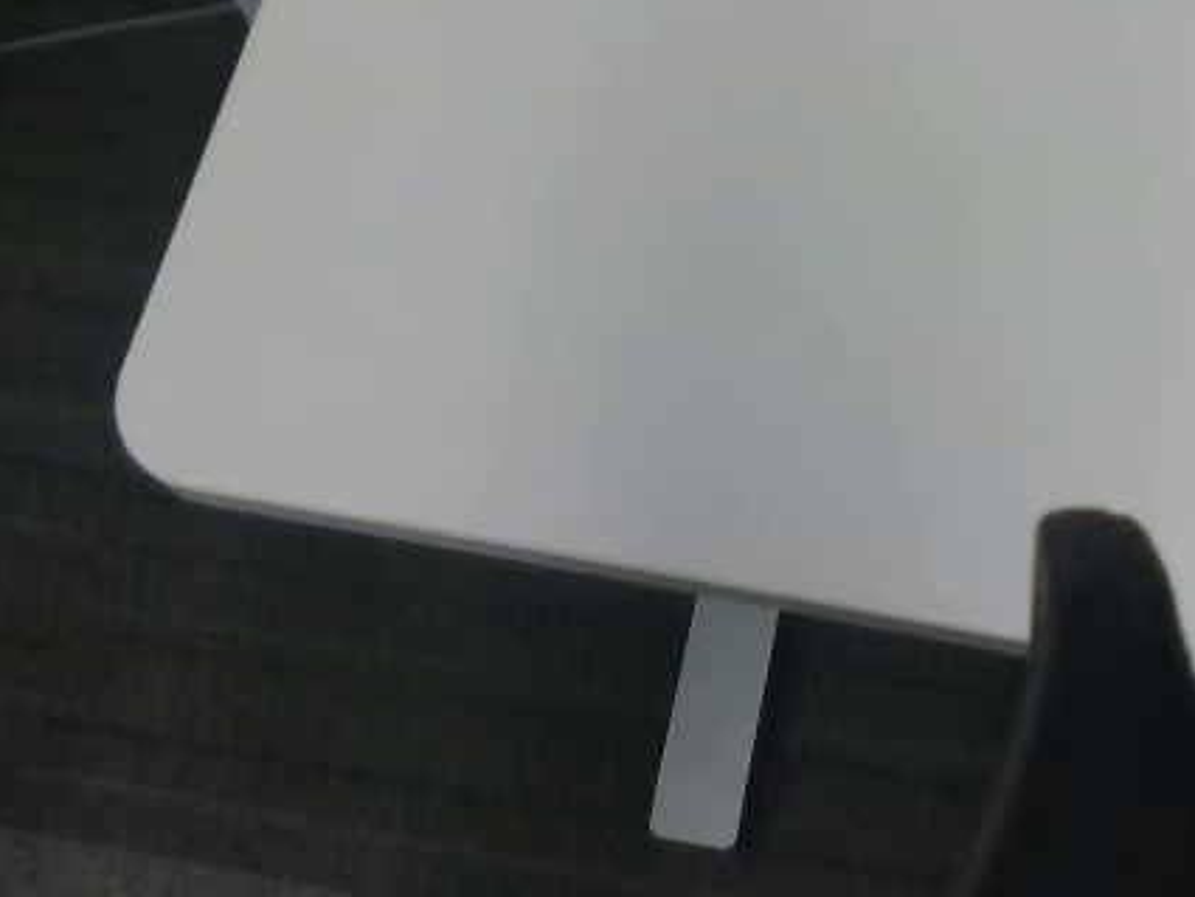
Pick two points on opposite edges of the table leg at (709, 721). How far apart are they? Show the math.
Actual size ≈ 7.2 cm
Edges: (669, 714), (757, 731)
Apparent size = √((757 - 669)² + (731 - 714)²) = 90 px
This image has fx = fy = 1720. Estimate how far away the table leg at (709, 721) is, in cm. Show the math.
Distance from the camera = focal length · actual size / apparent size = 1720 · 7.2 / 90 = 137.6 cm
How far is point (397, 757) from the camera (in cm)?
138.5
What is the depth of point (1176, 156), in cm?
52.6
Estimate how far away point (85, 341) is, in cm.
154.1
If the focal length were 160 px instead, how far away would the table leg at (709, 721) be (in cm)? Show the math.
Distance from the camera = focal length · actual size / apparent size = 160 · 7.2 / 90 = 12.8 cm
